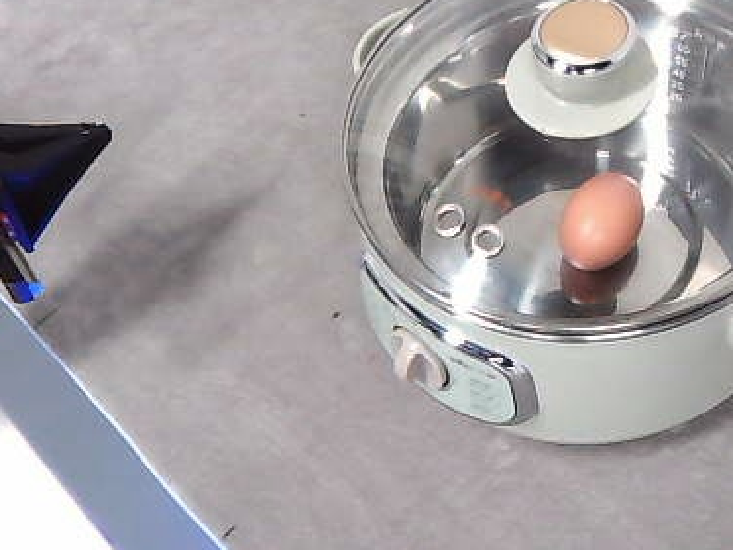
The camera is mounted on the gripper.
Query: open gripper how much for the egg @ 604,211 (millimeters)? Reply in plain English.
Result: About 42 millimetres across.
